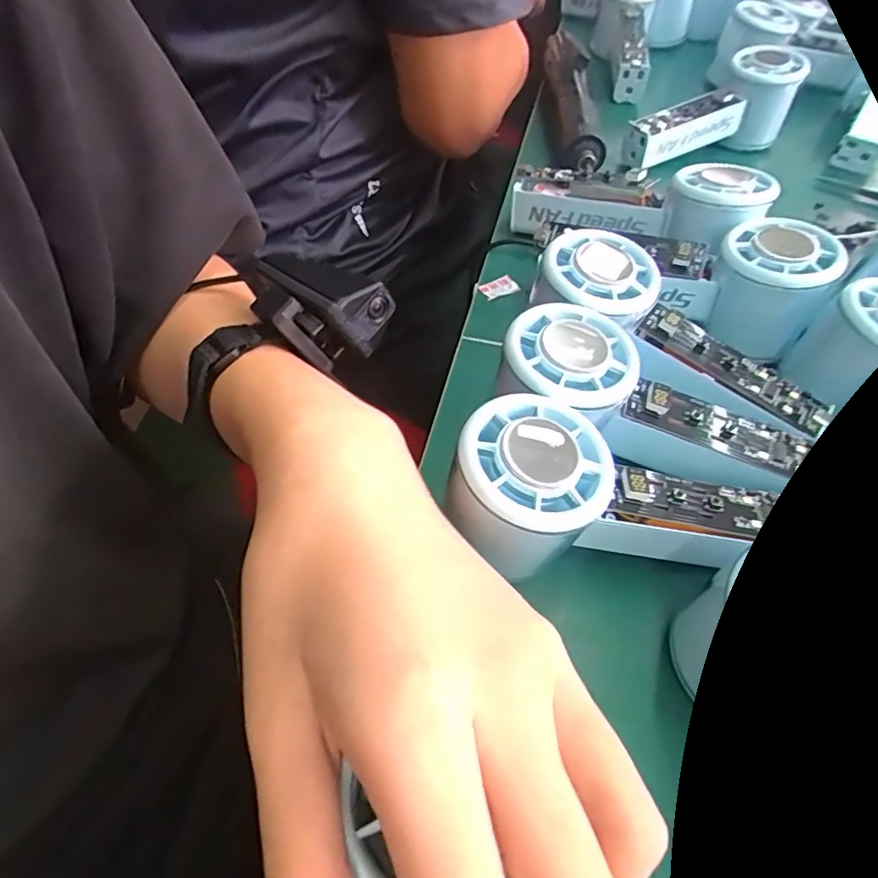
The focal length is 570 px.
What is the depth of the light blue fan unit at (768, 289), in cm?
30.9
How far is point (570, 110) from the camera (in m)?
0.479
